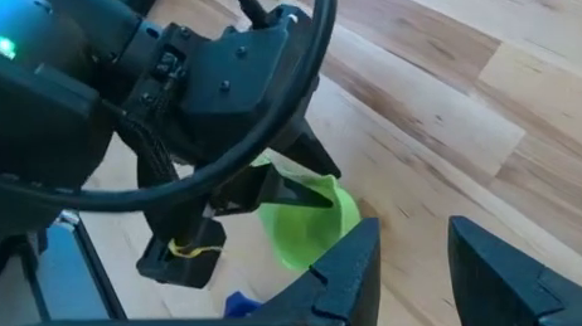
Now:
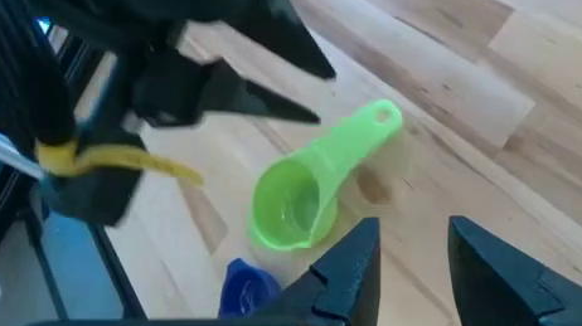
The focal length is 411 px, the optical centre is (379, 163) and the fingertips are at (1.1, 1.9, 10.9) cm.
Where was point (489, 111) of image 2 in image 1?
[481, 140]
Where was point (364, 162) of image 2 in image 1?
[361, 192]
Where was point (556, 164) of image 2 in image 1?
[548, 191]
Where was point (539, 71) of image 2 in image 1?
[528, 100]
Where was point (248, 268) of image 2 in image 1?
[247, 302]
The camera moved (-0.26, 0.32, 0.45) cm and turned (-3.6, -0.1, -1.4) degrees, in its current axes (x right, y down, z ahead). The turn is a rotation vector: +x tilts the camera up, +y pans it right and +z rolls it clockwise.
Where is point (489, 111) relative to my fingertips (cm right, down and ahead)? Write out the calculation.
Match in image 1: (481, 140)
Lens distortion: small
Corrected for the turn = (481, 140) rotated by (3.6, 0.1, 1.4) degrees = (483, 116)
Shift in x = 483 − 489 = -6 px, too small to triangulate
Depth ≈ 26.3 cm
Right of the camera = (x − centre x) × depth ÷ focal length = (489 − 379) × 26.3 ÷ 411 = 7.0 cm
Down from the camera = (y − centre y) × depth ÷ focal length = (111 − 163) × 26.3 ÷ 411 = -3.3 cm
From the fingertips = (right, down, depth) − fingertips = (7.0, -3.3, 26.3) − (1.1, 1.9, 10.9) = (5.9, -5.2, 15.4) cm
Would closing now pinch that exact spot? no
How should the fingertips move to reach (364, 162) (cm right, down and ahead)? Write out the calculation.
Match in image 1: (361, 192)
Lens distortion: small
Corrected for the turn = (361, 192) rotated by (3.6, 0.1, 1.4) degrees = (361, 166)
Shift in y = 166 − 162 = 4 px, too small to triangulate
Depth ≈ 30.3 cm
Right of the camera = (x − centre x) × depth ÷ focal length = (364 − 379) × 30.3 ÷ 411 = -1.1 cm
Down from the camera = (y − centre y) × depth ÷ focal length = (162 − 163) × 30.3 ÷ 411 = -0.1 cm
From the fingertips = (right, down, depth) − fingertips = (-1.1, -0.1, 30.3) − (1.1, 1.9, 10.9) = (-2.2, -2.0, 19.4) cm
Would closing now pinch that exact spot? no
